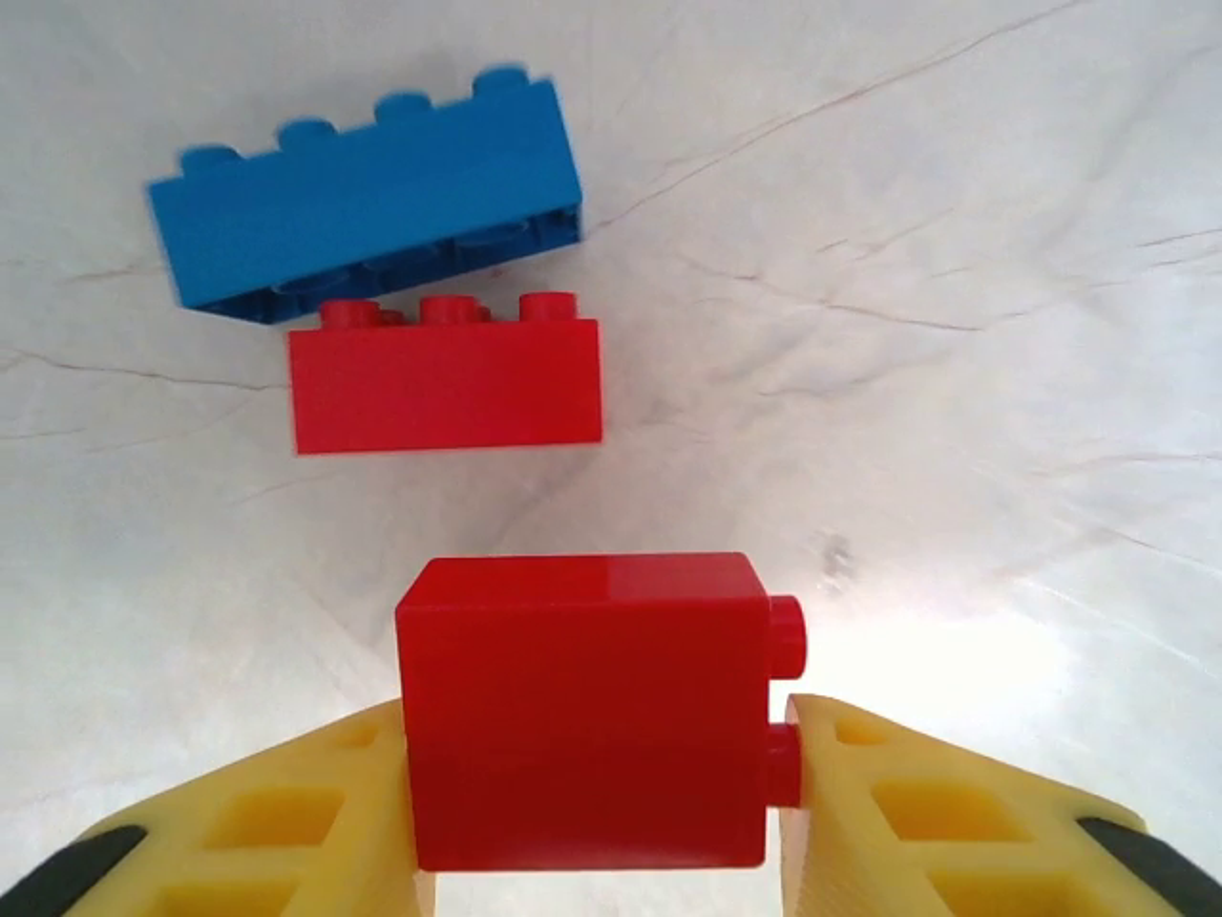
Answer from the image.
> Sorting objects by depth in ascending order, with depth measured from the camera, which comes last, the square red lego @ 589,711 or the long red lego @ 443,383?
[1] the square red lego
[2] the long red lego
[2] the long red lego
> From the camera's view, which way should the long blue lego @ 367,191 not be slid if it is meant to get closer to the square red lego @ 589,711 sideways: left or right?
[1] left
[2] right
[1] left
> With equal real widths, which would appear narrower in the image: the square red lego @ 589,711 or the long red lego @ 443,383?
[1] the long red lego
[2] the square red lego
[1] the long red lego
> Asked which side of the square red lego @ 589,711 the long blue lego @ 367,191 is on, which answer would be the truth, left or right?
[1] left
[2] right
[1] left
